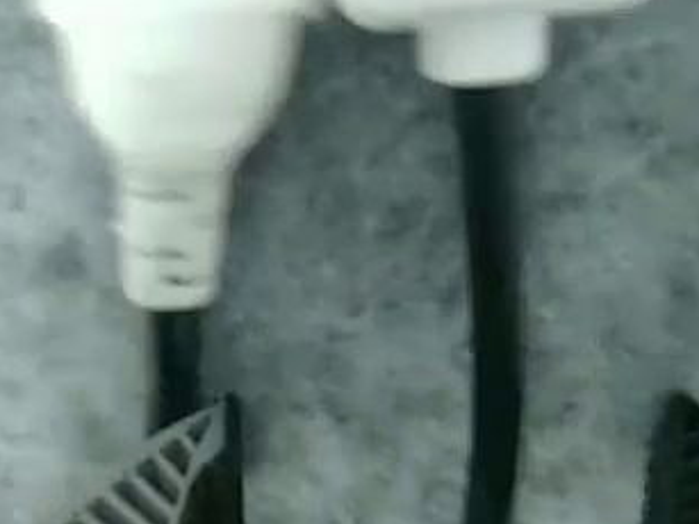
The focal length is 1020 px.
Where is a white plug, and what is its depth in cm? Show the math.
Position in the image: (176, 14)
Opposite edges: (63, 54), (321, 8)
Size in pixels = √((321 - 63)² + (54 - 8)²) = 262 px
Physical size ≈ 2.3 cm
Distance from the camera = focal length × physical size / size in pixels = 1020 × 2.3 / 262 = 9.0 cm
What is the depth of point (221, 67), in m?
0.090
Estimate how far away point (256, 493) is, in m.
0.121
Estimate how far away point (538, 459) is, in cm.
12.0
